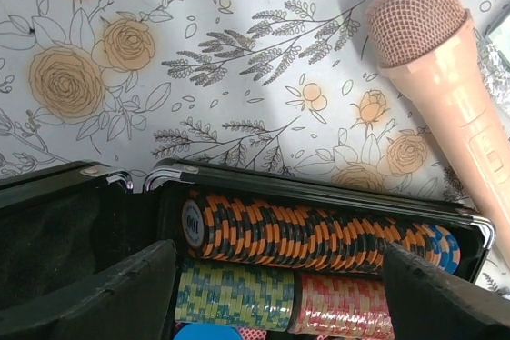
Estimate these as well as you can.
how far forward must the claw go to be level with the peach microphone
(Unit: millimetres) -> Roughly 97 millimetres
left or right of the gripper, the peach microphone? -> Right
